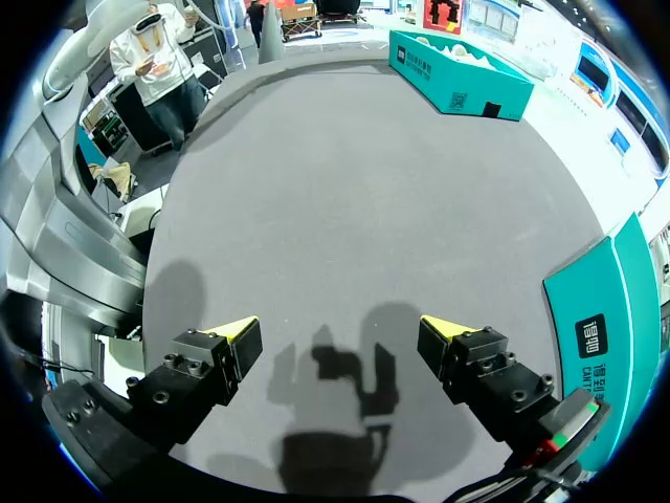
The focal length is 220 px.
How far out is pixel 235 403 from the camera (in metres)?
0.186

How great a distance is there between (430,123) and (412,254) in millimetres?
305

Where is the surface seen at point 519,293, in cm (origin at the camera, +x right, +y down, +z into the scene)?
(24.3, 7.2, 22.0)

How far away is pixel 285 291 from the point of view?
0.250m

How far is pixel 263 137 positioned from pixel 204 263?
0.888 feet

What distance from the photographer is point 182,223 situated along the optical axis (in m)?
0.310

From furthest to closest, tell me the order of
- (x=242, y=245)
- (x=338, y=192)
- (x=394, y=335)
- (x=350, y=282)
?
(x=338, y=192), (x=242, y=245), (x=350, y=282), (x=394, y=335)

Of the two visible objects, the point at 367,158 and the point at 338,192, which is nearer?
the point at 338,192

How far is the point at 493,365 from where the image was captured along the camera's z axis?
0.187 feet

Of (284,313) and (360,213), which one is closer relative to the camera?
(284,313)

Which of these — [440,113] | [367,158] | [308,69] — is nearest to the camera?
[367,158]

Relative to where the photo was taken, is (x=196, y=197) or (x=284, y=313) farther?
(x=196, y=197)

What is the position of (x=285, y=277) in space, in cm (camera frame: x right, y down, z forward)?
(-6.5, 4.4, 25.9)

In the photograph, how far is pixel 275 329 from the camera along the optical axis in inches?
9.04

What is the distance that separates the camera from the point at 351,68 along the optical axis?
56.0 centimetres

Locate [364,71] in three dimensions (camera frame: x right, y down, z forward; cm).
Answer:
(7.8, -52.2, 53.9)

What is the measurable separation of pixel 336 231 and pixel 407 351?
0.555 feet

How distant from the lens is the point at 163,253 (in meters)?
0.286

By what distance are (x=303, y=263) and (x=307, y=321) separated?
0.070 m

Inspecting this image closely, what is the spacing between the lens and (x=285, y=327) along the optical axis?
23.1cm

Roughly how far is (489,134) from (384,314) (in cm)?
45.0

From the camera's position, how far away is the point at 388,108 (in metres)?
0.418

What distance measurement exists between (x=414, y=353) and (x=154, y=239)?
17.52 inches
